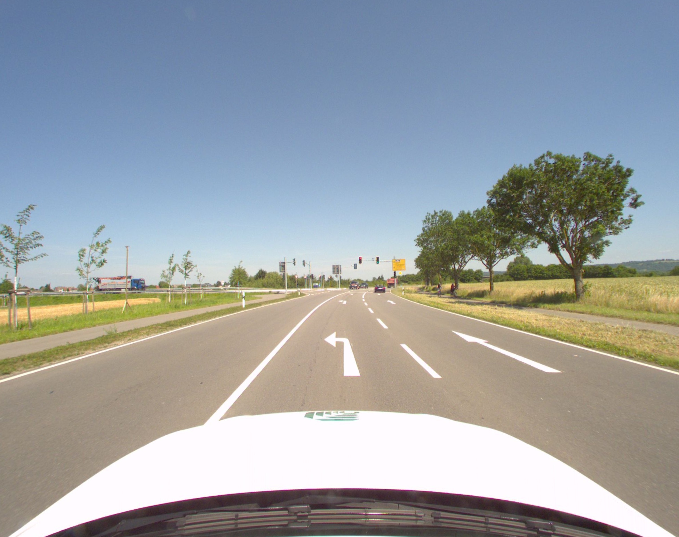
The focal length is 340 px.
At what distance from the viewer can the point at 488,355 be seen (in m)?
7.05

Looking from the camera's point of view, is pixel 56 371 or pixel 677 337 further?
pixel 677 337

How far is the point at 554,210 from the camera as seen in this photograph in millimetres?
20574

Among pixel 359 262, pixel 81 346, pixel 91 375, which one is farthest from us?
pixel 359 262

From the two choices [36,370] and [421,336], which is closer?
[36,370]

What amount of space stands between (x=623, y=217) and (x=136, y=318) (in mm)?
27656

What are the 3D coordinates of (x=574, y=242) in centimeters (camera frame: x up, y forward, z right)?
(146, 2081, 1396)

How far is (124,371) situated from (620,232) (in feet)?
77.7

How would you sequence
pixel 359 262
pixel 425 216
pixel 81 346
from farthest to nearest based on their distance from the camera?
pixel 359 262 > pixel 425 216 > pixel 81 346

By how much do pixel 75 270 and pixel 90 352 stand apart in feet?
68.1

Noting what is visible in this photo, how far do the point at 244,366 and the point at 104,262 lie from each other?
79.9 feet

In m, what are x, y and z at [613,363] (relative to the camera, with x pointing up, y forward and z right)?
(-1.75, 6.41, 5.09)

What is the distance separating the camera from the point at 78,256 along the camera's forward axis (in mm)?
23431

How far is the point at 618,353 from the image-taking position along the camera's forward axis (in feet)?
23.9

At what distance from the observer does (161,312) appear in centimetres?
2214

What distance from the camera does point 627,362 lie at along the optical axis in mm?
6443

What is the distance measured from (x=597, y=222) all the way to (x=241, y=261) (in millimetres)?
35359

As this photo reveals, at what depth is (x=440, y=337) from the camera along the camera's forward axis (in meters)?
9.34

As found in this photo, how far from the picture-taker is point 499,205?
2493 centimetres

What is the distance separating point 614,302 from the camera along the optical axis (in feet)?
62.2

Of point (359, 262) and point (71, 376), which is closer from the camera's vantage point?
point (71, 376)

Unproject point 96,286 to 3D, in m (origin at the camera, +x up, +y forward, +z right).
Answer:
(-3.80, 68.29, -50.83)

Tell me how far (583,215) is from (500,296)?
10.6 meters
